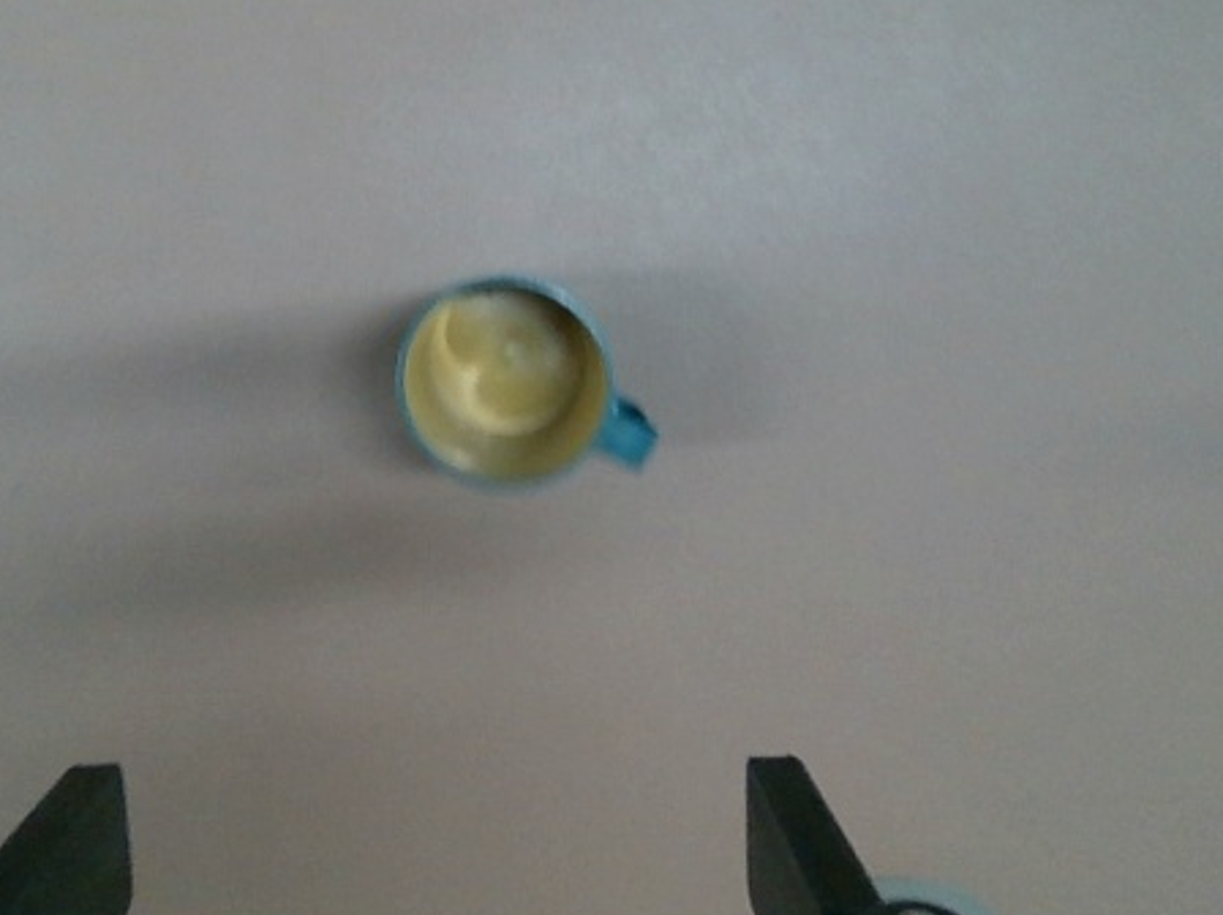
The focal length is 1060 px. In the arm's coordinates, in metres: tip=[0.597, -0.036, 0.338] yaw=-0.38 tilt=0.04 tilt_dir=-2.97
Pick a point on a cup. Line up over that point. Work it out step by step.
Cup: pixel (507, 398)
Where the gripper would land: (506, 420)
Gap right in the image ~ 0.001 m
Gap up in the image ~ 0.010 m
Image right, in the arm's axes = (cos(yaw), sin(yaw)) = (cos(-0.38), sin(-0.38)) = (0.929, -0.371)
Image up, in the arm's axes = (-sin(yaw), cos(yaw)) = (0.371, 0.929)
Move = gap right * image right + gap up * image up = 0.001 * (0.929, -0.371) + 0.010 * (0.371, 0.929) = (0.005, 0.009) m
Goal = tip + move = (0.597, -0.036) + (0.005, 0.009) = (0.602, -0.027) m
Length of the move = sqrt(0.005**2 + 0.009**2) = 0.010 m
Lined up already (within 0.02 m)? 0.010 < 0.02, so yes
